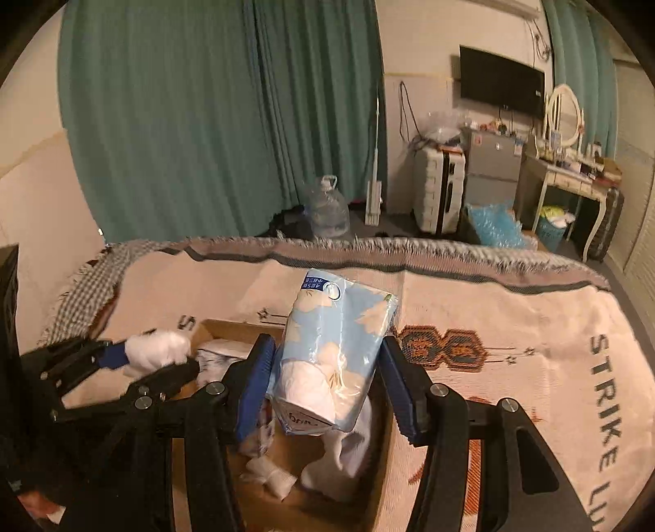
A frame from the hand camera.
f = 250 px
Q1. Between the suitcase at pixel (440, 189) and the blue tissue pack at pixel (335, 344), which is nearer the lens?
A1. the blue tissue pack

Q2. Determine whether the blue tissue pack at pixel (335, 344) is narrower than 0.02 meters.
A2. no

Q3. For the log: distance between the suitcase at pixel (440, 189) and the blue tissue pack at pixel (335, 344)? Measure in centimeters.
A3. approximately 158.5 centimeters

